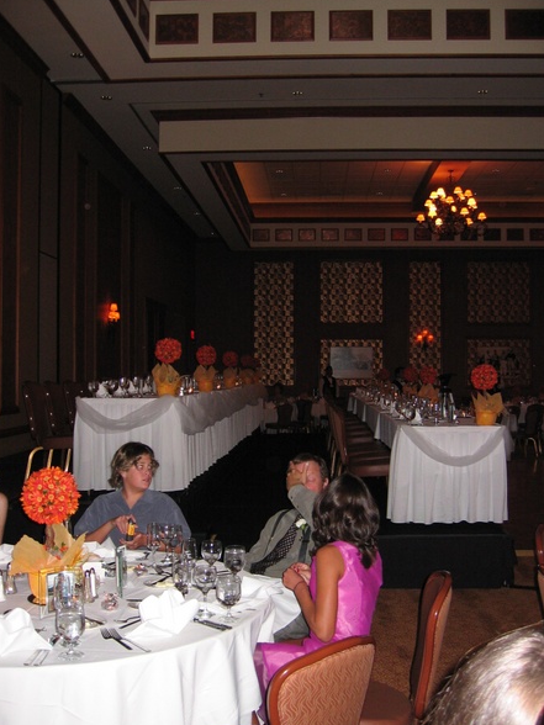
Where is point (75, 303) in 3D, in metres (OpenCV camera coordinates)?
(-2.54, -0.76, 9.79)

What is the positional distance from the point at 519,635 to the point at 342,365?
1734 cm

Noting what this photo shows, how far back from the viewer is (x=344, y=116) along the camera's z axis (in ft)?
31.5

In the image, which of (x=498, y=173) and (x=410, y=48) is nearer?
(x=410, y=48)

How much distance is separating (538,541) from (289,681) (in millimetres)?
1769

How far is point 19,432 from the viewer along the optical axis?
794 cm

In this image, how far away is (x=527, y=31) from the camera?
309 inches

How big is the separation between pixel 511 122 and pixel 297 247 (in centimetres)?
861

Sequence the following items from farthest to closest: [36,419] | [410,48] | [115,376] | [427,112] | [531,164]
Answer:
[531,164] > [115,376] > [427,112] > [410,48] > [36,419]

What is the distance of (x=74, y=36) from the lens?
24.5 ft

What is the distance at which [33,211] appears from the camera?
27.6ft

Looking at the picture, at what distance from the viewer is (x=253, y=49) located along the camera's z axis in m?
7.93

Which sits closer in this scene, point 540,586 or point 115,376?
point 540,586

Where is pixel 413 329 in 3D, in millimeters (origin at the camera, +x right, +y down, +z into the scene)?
(3399, -783, 18091)

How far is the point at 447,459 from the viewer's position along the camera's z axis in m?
5.94

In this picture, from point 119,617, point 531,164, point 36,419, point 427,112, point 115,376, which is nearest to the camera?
point 119,617

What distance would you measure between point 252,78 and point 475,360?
36.9ft

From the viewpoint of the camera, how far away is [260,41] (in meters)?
7.93

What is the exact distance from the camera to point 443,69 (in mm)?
8177

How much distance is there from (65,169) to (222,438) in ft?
12.9

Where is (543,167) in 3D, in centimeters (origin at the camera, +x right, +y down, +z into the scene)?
(499, -359, 1390)

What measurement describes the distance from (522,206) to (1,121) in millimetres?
13190
